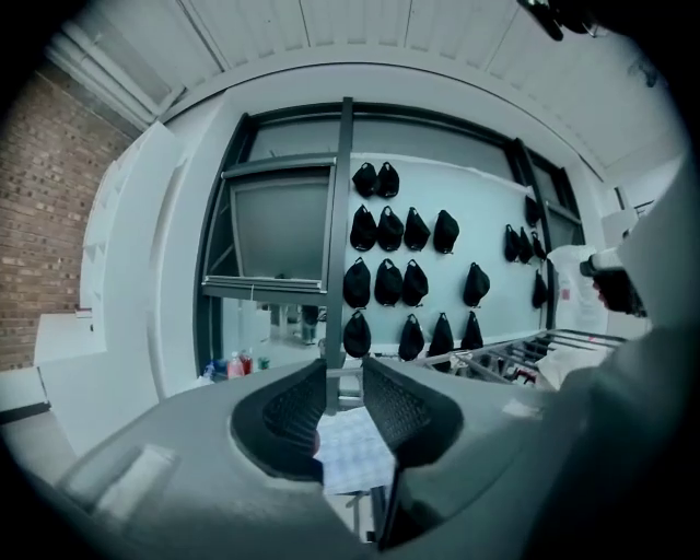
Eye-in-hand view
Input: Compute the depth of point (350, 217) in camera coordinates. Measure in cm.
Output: 96.5 cm.
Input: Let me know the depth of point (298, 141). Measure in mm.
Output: Estimated at 1153 mm.
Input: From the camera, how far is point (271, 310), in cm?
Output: Depth: 111.3 cm.
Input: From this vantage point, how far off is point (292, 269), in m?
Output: 1.183 m, roughly.
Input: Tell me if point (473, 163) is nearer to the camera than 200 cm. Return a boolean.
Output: True
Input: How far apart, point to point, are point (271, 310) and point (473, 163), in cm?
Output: It comes to 205.0 cm.
